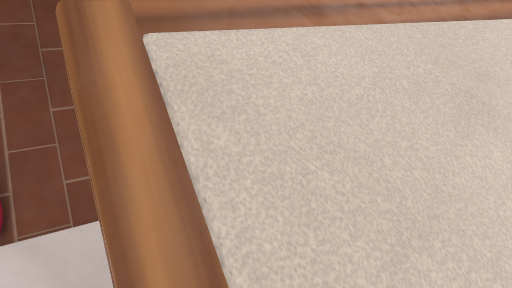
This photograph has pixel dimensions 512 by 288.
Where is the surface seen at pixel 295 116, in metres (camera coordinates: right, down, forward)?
(0.034, -0.023, 0.297)

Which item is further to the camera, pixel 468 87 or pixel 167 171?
pixel 468 87

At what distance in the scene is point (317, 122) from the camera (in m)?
0.302

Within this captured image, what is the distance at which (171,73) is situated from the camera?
280mm

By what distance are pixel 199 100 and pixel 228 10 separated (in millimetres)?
126

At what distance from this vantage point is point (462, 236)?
28.5cm

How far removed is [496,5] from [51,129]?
107.4cm

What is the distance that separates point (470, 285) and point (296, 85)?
0.687 feet

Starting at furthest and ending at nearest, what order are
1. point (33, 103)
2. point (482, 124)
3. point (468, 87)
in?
point (33, 103) → point (468, 87) → point (482, 124)

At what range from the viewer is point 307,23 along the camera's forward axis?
1.247ft

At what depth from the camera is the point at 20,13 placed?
116.7 cm

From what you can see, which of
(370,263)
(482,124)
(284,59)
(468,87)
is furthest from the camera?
(468,87)

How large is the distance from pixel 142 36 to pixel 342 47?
0.662ft

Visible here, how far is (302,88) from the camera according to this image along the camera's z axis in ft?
1.044

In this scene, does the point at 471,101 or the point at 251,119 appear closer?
the point at 251,119

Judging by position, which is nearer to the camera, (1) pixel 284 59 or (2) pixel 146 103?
(2) pixel 146 103

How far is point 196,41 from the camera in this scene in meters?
0.308

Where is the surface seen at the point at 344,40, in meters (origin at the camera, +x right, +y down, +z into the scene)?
(0.095, -0.112, 0.378)

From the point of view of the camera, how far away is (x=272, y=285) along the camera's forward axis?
21.7 cm

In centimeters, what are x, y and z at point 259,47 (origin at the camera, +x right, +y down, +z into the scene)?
(0.3, -9.1, 32.9)

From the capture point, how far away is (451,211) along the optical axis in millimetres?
296

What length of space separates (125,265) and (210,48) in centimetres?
19.1

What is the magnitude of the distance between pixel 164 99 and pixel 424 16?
0.385 metres
